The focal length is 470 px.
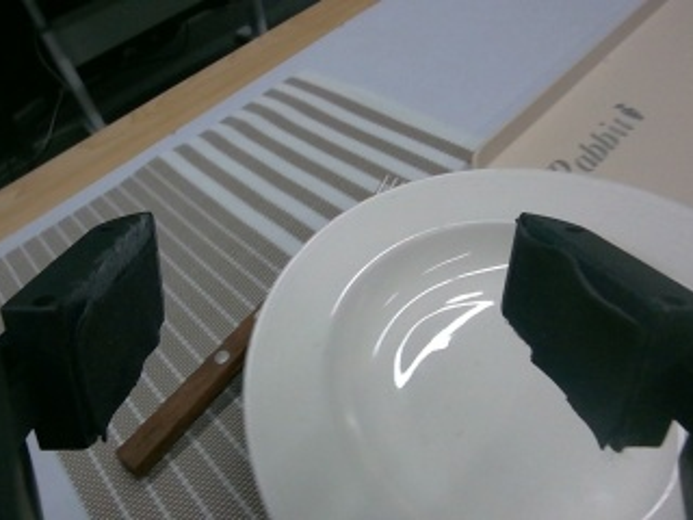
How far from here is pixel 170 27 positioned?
1.76 meters

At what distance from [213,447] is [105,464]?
0.162ft

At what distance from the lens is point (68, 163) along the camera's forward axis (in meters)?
0.39

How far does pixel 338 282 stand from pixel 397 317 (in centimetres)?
3.2

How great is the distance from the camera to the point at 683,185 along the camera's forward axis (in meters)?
0.27

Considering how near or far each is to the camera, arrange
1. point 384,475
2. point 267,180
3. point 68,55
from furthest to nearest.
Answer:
1. point 68,55
2. point 267,180
3. point 384,475

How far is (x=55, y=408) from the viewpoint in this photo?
66mm

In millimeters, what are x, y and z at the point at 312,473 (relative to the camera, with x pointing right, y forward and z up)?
(-12, 161, -73)

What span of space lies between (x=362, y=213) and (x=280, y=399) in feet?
0.33

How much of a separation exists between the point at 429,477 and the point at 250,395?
0.07m

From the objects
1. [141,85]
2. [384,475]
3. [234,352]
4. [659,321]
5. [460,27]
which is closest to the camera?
[659,321]

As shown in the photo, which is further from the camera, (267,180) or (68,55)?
(68,55)

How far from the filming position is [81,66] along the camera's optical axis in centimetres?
157.9

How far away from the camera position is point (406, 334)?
218 millimetres

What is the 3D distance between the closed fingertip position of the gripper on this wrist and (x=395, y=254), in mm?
119

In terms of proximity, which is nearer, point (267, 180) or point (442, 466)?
point (442, 466)

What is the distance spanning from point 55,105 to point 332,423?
6.094 feet

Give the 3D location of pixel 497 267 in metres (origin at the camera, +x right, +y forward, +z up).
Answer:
(0.072, 0.235, -0.004)

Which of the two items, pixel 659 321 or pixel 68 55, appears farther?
pixel 68 55

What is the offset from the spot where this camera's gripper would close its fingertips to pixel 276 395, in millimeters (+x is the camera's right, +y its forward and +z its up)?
(-27, 66, -50)

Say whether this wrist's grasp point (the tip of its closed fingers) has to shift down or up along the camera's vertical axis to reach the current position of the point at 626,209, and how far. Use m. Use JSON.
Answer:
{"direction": "up", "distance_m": 0.025}

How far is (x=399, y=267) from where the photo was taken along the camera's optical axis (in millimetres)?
228

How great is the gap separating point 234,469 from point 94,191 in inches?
9.23

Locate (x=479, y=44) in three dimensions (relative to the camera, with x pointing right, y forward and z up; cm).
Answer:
(10.9, 39.9, 17.8)

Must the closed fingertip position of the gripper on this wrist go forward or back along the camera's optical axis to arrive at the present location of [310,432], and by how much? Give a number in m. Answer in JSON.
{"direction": "forward", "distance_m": 0.059}

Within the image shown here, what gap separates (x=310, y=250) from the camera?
22.1 cm

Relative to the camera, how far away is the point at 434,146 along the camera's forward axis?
0.32 meters
